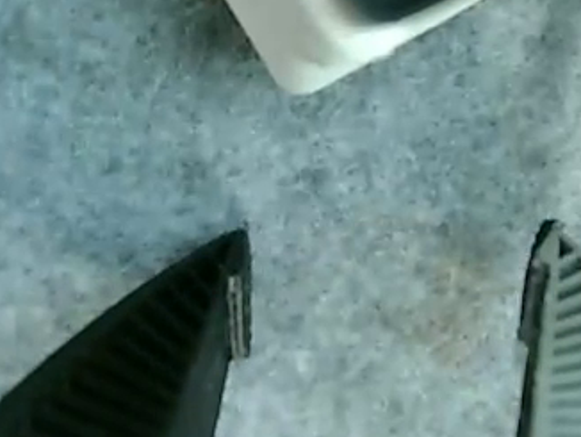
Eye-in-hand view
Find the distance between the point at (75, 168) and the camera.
around 112 mm

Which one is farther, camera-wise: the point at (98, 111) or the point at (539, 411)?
the point at (98, 111)

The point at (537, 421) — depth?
around 88 mm

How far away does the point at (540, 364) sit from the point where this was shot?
around 97 mm

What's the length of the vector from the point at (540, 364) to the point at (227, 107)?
around 54 mm

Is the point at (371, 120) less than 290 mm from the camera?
yes

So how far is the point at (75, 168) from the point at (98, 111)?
around 9 mm

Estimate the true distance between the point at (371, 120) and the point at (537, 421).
around 50 mm

